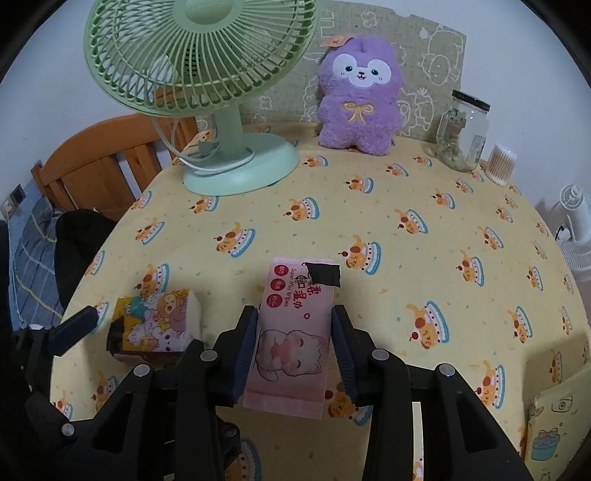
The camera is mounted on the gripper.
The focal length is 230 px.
Q: Camera-to-spot at column 173, row 272 range in centimetres? Don't use digits.
A: Nineteen centimetres
Q: Locate the purple plush toy with one point.
A: column 358, row 96
Q: Camera distance of the green desk fan at column 207, row 74 in centimetres? Don't use digits.
A: Fourteen centimetres
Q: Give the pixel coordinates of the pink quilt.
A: Not in frame
Q: Quick one: depth of the spot at column 327, row 309 in centimetres? Don't use digits.
A: Twelve centimetres
